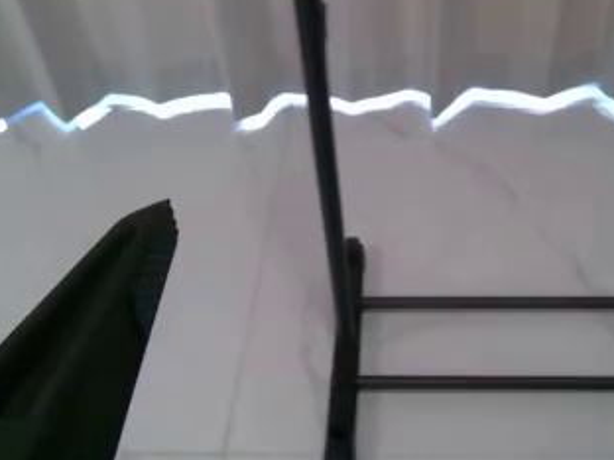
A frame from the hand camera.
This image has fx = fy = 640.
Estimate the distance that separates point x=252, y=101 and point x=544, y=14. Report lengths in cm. ~62.1 centimeters
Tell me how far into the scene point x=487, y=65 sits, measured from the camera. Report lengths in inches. ~51.8 inches
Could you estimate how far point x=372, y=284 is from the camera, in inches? ~40.5 inches
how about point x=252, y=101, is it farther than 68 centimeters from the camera yes
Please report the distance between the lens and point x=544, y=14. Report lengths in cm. ~121.1 centimeters
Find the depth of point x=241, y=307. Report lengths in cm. ~102.0 centimeters
